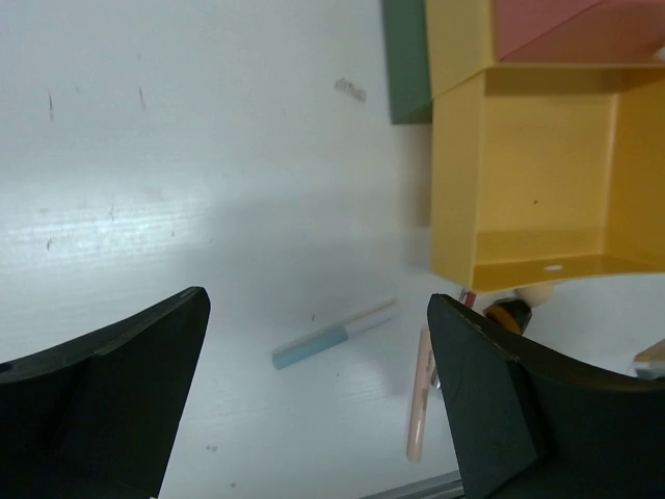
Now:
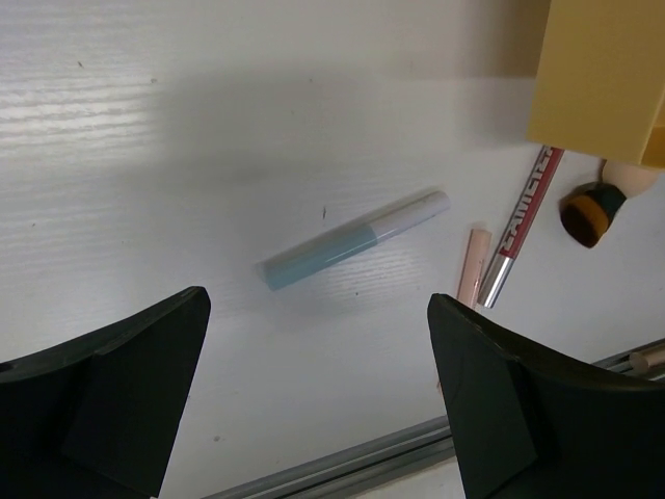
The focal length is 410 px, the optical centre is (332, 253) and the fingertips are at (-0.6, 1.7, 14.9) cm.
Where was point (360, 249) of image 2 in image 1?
[339, 341]
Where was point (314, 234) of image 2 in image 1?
[306, 332]
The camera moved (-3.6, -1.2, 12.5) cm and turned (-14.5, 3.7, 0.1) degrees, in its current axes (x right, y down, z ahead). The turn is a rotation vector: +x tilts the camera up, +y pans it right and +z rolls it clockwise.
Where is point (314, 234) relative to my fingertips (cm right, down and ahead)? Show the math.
In image 1: (306, 332)
Lens distortion: small
Corrected for the turn = (306, 332) rotated by (14.5, -3.7, -0.1) degrees = (280, 227)
Parallax in x = 280 - 314 = -34 px
Pixels from centre = 280 - 332 = -52 px
Depth = (focal length × move right - pixels from centre × move ahead) / parallax = (410 × (-3.6) - (-52) × 12.5) / (-34) = (-1476 - (-650)) / (-34) = -826 / (-34) = 24.3 cm
Right of the camera = (x - centre x) × depth / focal length = (314 - 332) × 24.3 / 410 = -1.1 cm
Down from the camera = (y - centre y) × depth / focal length = (234 - 253) × 24.3 / 410 = -1.1 cm
Offset = (right, down, depth) - fingertips = (-1.1, -1.1, 24.3) - (-0.6, 1.7, 14.9) = (-0.5, -2.8, 9.4) cm
Is that point where the fingertips would close? no
